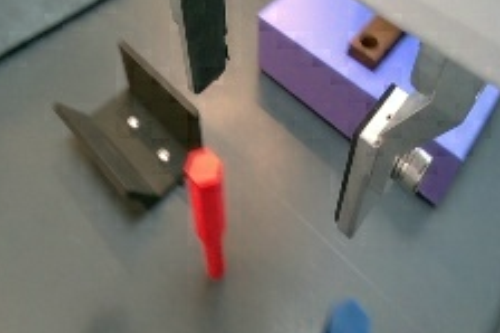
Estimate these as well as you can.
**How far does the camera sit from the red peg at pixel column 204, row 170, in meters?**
0.219 m

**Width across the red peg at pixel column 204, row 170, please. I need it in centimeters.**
2.1 cm

